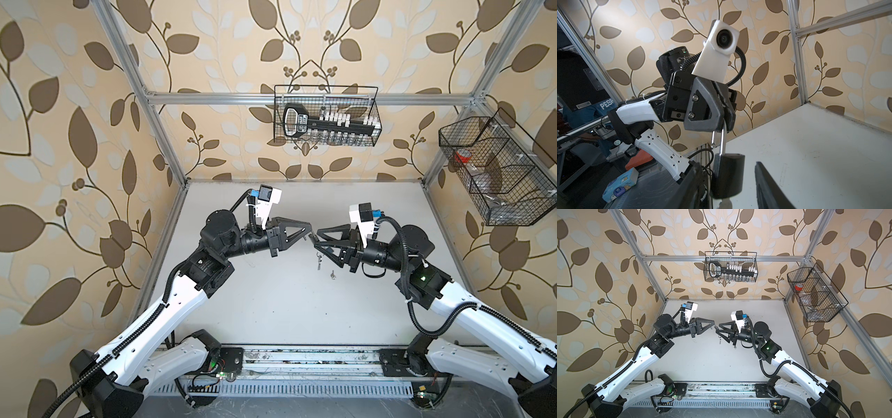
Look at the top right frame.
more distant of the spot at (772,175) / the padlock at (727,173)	the spot at (772,175)
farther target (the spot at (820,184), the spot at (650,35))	the spot at (650,35)
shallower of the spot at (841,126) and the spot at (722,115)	the spot at (722,115)
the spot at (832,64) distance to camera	22.7 inches
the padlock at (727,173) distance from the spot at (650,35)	27.7 inches
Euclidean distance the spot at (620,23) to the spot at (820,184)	39.1 inches
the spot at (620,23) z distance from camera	21.0 inches
